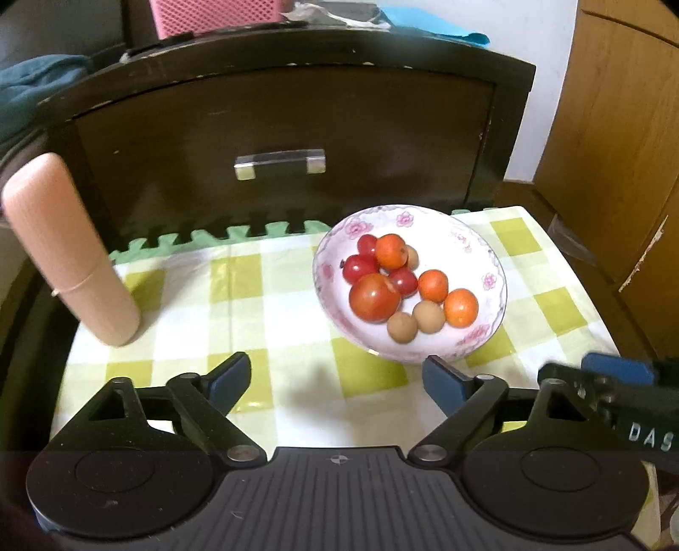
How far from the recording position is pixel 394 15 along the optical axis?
0.33 m

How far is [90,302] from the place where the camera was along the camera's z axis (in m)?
0.20

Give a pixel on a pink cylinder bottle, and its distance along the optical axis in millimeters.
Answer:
[71,254], 173 millimeters

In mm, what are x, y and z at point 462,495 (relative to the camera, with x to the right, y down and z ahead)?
(23, 40, 47)

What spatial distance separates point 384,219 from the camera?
0.34 metres

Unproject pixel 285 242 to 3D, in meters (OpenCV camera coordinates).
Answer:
(-0.059, -0.048, 0.351)

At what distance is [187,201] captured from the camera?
1.081 ft

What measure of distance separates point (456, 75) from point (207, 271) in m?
0.34

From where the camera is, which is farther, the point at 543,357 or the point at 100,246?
the point at 543,357

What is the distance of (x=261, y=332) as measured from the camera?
0.28 metres

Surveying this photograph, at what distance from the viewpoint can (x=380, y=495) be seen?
0.05 meters

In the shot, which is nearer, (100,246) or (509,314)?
(100,246)

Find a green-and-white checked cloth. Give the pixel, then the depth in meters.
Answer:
(271, 297), 0.307 meters

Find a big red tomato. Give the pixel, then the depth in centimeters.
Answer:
(374, 297), 25.7 centimeters

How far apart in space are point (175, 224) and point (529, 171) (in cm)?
96.0

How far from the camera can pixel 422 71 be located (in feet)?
0.82

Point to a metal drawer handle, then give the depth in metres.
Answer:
[279, 163], 0.297 metres

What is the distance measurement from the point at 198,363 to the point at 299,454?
9.13 inches

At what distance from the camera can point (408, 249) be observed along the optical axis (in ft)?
1.00

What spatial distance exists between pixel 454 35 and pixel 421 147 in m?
0.21

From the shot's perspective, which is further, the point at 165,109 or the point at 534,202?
the point at 534,202
